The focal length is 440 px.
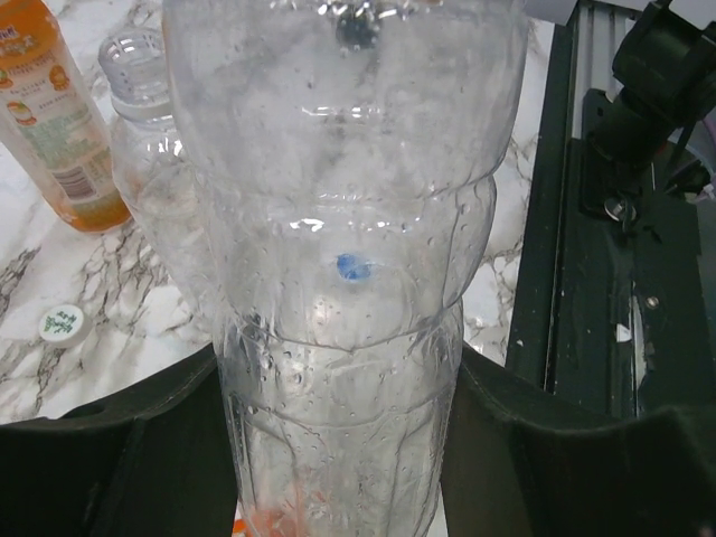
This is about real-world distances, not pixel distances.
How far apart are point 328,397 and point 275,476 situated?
0.028m

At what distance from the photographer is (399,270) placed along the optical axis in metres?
0.071

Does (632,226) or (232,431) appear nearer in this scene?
(232,431)

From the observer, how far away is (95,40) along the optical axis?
0.491 metres

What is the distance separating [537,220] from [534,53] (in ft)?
0.922

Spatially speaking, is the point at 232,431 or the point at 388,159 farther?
the point at 232,431

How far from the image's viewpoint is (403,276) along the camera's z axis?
2.81 inches

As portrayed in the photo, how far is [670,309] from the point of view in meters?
0.365

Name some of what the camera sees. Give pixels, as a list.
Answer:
- clear bottle [341,280]

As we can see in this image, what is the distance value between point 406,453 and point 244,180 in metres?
0.064

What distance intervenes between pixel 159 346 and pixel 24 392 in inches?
3.45

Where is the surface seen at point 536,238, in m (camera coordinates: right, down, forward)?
(0.161, -0.032, 0.402)

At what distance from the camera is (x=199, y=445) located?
89 millimetres

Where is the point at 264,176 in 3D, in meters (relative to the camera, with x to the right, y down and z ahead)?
(-0.014, -0.014, 0.063)

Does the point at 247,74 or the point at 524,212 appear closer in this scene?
the point at 247,74

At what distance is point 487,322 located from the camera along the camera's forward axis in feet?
1.140

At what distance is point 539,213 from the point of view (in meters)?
0.419

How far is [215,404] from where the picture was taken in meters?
0.098
